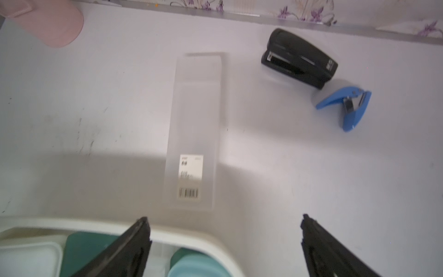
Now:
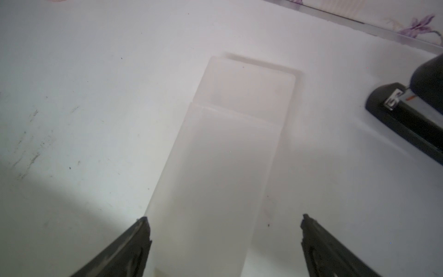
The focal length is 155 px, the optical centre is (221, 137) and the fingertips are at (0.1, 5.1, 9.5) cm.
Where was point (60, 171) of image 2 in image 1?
[111, 144]
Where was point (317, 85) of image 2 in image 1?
[236, 57]
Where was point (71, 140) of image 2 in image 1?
[110, 126]
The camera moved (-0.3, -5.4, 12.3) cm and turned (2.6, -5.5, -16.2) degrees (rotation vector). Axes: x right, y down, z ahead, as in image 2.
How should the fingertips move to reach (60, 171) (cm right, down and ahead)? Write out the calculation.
Match in image 1: (111, 144)
Lens distortion: small
Corrected for the turn = (111, 144) rotated by (-2.6, 5.5, 16.2) degrees = (133, 123)
Disparity in x = 133 - 60 = 73 px
Pixels from centre = 133 - 221 = -88 px
Depth = (focal length × move right - pixels from centre × move ahead) / disparity = (155 × (-0.3) - (-88) × 12.3) / 73 = (-46.5 - (-1082.4)) / 73 = 1035.9 / 73 = 14.2 cm
Right of the camera ≈ -14.8 cm
Down from the camera ≈ 2.8 cm
Offset = (right, down, depth) - fingertips = (-14.8, 2.8, 14.2) - (0.1, 5.1, 9.5) = (-14.9, -2.3, 4.7) cm
Between the fingers? no
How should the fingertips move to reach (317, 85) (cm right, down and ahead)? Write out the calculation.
Match in image 1: (236, 57)
Lens distortion: small
Corrected for the turn = (236, 57) rotated by (-2.6, 5.5, 16.2) degrees = (271, 73)
Disparity in x = 271 - 317 = -46 px
Pixels from centre = 271 - 221 = 50 px
Depth = (focal length × move right - pixels from centre × move ahead) / disparity = (155 × (-0.3) - 50 × 12.3) / (-46) = (-46.5 - 615) / (-46) = -661.5 / (-46) = 14.4 cm
Right of the camera ≈ 8.9 cm
Down from the camera ≈ -4.6 cm
Offset = (right, down, depth) - fingertips = (8.9, -4.6, 14.4) - (0.1, 5.1, 9.5) = (8.8, -9.7, 4.9) cm
Between the fingers? no
